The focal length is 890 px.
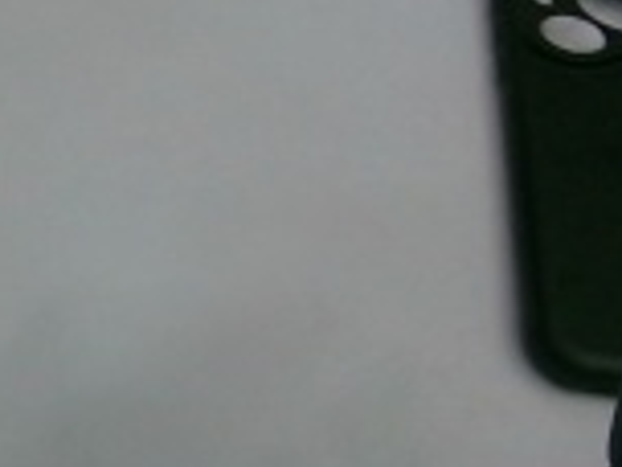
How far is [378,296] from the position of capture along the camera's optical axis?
0.227m

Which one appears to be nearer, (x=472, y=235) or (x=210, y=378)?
(x=210, y=378)

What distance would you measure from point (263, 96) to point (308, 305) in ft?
0.240

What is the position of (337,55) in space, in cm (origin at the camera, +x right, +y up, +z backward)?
(0.7, 5.4, -28.1)

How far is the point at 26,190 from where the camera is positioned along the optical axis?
22.9 cm

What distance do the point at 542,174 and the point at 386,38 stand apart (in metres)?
0.070

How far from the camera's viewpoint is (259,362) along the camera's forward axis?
20.9cm

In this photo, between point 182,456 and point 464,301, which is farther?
point 464,301

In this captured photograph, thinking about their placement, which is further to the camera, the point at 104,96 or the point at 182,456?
the point at 104,96

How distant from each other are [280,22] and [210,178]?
0.070m

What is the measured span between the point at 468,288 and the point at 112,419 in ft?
0.309

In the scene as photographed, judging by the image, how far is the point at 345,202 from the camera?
244 mm

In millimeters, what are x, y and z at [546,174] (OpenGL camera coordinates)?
(58, 15, -248)

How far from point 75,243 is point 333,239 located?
2.60 inches

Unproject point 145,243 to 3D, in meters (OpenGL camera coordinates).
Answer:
(-0.042, -0.003, -0.225)

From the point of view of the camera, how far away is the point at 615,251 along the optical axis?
9.32 inches

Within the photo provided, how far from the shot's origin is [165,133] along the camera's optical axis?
0.250 m

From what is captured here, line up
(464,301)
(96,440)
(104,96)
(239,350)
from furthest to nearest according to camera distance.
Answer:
1. (104,96)
2. (464,301)
3. (239,350)
4. (96,440)

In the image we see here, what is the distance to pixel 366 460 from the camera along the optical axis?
0.653 ft

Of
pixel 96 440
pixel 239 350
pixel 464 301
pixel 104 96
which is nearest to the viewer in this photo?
pixel 96 440

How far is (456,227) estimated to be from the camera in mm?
245

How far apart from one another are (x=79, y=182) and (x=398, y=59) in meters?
0.107

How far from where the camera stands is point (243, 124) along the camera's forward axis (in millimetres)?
257
